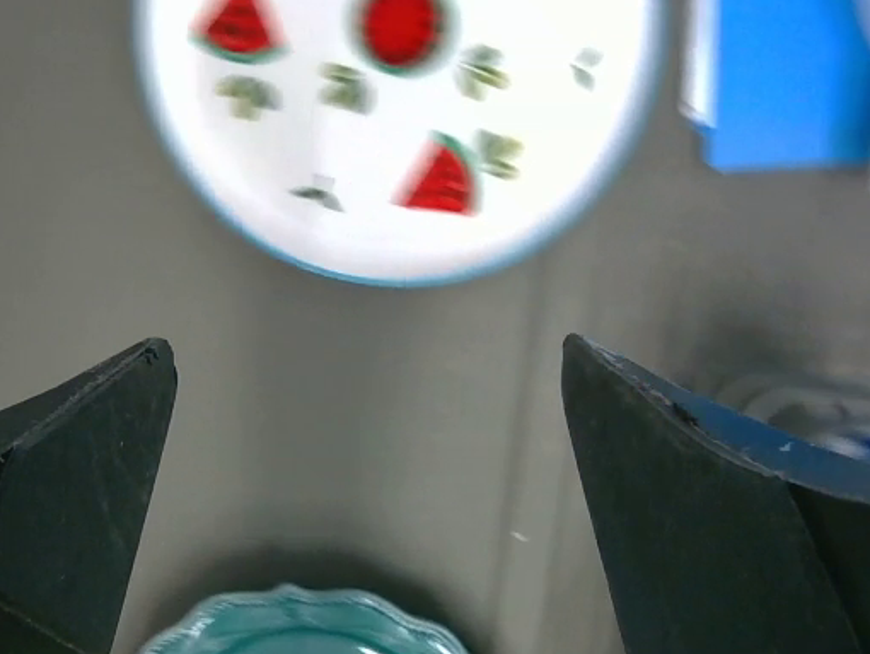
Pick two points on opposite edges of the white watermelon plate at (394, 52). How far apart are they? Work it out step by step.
True size ~ 21.4 cm
Edge pixels: (140, 70), (655, 70)
Size in the image = 655 - 140 = 515 px
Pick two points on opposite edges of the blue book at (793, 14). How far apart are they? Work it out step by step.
True size ~ 6.7 cm
Edge pixels: (690, 14), (857, 14)
Size in the image = 857 - 690 = 167 px
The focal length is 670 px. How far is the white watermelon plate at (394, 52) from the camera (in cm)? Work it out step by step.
Depth = focal length * true size / size in the image = 670 * 21.4 / 515 = 27.8 cm
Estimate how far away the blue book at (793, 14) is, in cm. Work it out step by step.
Depth = focal length * true size / size in the image = 670 * 6.7 / 167 = 26.9 cm
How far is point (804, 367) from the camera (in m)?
0.302
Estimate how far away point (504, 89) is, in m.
0.279
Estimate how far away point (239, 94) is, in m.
0.283
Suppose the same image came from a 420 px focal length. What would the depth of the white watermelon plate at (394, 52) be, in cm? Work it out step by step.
Depth = focal length * true size / size in the image = 420 * 21.4 / 515 = 17.5 cm
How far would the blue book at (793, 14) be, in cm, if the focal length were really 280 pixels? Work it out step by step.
Depth = focal length * true size / size in the image = 280 * 6.7 / 167 = 11.2 cm
